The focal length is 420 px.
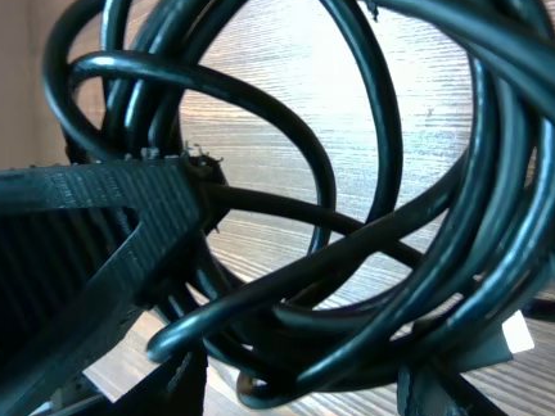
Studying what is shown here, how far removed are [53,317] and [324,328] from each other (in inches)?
2.53

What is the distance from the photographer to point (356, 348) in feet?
0.302

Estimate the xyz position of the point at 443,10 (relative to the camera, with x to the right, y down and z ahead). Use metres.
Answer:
(0.028, -0.033, 0.069)

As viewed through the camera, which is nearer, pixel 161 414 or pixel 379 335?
pixel 161 414

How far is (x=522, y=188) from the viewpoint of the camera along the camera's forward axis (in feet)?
0.252

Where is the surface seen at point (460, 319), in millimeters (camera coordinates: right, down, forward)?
(39, 24, 86)

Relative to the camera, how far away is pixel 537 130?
0.074 m

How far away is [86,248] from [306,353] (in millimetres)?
58

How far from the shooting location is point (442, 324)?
0.289 feet

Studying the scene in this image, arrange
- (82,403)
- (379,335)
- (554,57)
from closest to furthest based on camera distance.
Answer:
1. (554,57)
2. (379,335)
3. (82,403)

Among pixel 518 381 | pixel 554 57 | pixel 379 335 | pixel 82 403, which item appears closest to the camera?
pixel 554 57

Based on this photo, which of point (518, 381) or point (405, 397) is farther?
point (518, 381)

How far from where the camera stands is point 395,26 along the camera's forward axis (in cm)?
25.3

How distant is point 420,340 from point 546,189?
0.042 meters

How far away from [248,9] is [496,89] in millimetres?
311

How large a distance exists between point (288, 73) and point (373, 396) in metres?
0.245

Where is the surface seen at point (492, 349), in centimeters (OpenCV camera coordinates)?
(5.1, 3.3, 9.4)

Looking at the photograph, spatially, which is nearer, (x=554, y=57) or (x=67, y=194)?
(x=554, y=57)

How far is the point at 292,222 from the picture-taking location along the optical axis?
13.02 inches

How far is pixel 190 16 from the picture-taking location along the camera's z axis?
0.092 m

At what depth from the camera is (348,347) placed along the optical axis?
9.3 cm

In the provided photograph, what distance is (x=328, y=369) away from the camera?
9.6 centimetres

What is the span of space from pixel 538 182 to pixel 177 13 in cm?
8.1
